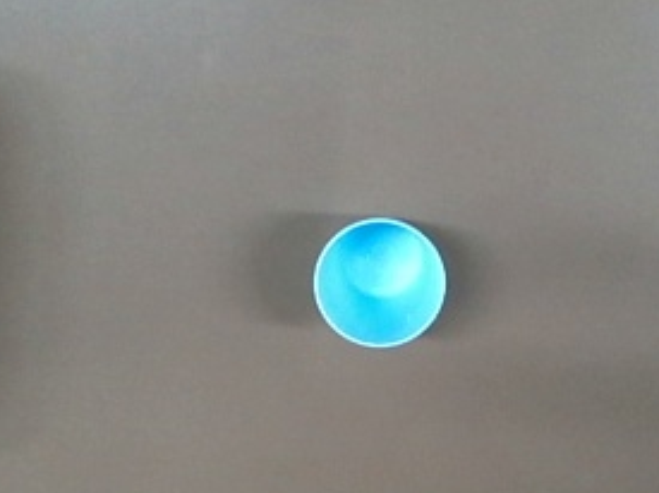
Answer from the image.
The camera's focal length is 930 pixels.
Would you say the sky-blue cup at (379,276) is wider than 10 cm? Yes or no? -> no
